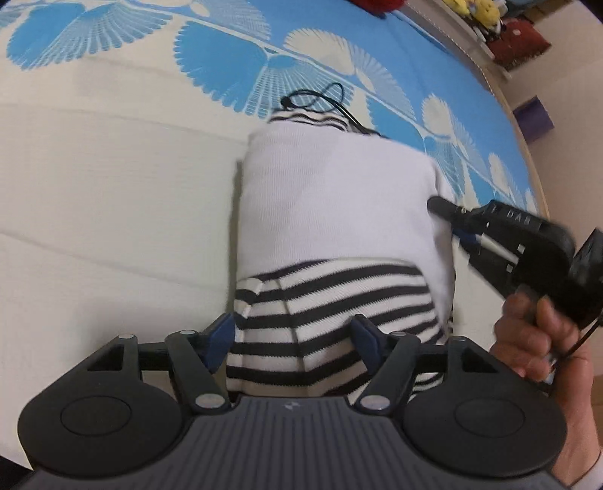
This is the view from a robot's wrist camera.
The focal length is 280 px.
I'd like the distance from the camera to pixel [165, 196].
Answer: 0.217m
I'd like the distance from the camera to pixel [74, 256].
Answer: 0.174m
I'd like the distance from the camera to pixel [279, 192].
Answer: 0.179m
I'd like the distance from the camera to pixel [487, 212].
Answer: 0.170m
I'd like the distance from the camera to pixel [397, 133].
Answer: 0.406m
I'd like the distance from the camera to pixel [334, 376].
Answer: 0.137m
